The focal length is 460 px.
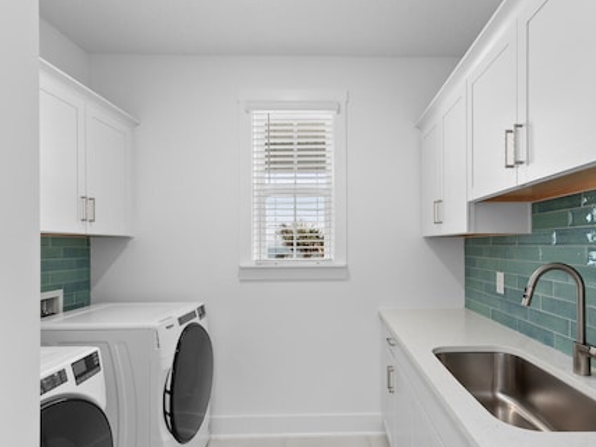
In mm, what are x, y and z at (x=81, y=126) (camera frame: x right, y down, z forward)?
(-1094, -490, 2498)

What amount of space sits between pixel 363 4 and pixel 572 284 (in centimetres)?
170

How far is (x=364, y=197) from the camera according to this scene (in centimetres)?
302

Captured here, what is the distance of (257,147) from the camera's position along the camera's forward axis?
3.08 m

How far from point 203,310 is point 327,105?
1534 mm

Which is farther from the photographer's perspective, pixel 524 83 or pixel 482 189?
pixel 482 189

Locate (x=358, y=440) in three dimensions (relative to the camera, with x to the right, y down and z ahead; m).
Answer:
(0.39, 1.39, 2.84)

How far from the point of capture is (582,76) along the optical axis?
110cm

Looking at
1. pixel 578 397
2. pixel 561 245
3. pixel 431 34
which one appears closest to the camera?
pixel 578 397

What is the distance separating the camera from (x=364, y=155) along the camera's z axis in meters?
3.03

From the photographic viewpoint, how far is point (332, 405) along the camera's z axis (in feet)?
9.75

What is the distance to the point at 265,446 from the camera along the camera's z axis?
111 inches

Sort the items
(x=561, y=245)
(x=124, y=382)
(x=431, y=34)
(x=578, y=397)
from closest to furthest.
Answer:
(x=578, y=397)
(x=561, y=245)
(x=124, y=382)
(x=431, y=34)

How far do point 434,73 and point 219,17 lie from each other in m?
1.39

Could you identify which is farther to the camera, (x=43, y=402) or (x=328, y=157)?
(x=328, y=157)

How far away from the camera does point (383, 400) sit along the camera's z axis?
285cm

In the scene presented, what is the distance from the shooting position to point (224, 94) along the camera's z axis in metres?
3.09

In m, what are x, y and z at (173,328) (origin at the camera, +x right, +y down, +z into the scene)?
(-0.62, 0.54, 2.36)

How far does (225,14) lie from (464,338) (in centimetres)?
207

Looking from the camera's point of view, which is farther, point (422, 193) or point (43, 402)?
point (422, 193)

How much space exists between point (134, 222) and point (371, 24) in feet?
6.22

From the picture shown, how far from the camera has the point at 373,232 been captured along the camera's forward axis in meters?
3.01

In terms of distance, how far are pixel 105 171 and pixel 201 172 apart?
0.58 m
